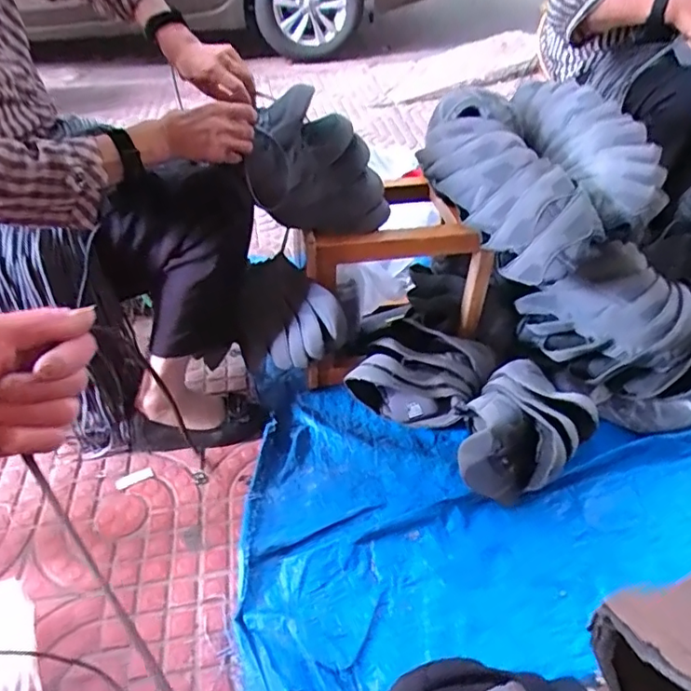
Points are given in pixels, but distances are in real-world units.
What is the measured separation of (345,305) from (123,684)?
65.1cm

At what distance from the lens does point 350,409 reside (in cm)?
103.3

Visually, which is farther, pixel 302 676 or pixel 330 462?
pixel 330 462

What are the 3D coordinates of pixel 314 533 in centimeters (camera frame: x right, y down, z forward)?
(-4.5, 27.2, 82.1)

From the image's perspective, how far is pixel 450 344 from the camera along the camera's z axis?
99.2 centimetres

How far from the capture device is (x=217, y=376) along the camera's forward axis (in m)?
1.08

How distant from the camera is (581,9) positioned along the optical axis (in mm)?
1079

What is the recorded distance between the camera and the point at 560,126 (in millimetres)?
934

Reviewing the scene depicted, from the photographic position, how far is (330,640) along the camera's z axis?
71.7 cm

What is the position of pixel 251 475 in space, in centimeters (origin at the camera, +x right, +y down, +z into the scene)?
(-14.9, 20.8, 90.5)

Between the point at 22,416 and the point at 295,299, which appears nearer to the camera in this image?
the point at 22,416

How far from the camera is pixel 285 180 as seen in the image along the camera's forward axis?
84.2 cm

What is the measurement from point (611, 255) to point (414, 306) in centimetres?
35.7

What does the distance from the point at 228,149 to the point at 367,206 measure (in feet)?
0.78

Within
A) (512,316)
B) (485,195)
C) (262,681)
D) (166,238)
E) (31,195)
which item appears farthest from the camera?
(512,316)

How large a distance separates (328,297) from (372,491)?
0.32 m

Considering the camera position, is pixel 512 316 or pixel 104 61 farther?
pixel 104 61

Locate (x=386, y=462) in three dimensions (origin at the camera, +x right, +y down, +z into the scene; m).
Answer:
(0.067, 0.194, 0.941)

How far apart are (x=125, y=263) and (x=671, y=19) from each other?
1.04 meters

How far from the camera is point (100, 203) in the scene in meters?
0.70

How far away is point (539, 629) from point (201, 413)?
60.5 centimetres

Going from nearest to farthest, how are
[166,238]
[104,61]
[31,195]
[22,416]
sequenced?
[22,416] < [31,195] < [166,238] < [104,61]

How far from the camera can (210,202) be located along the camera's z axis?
752mm
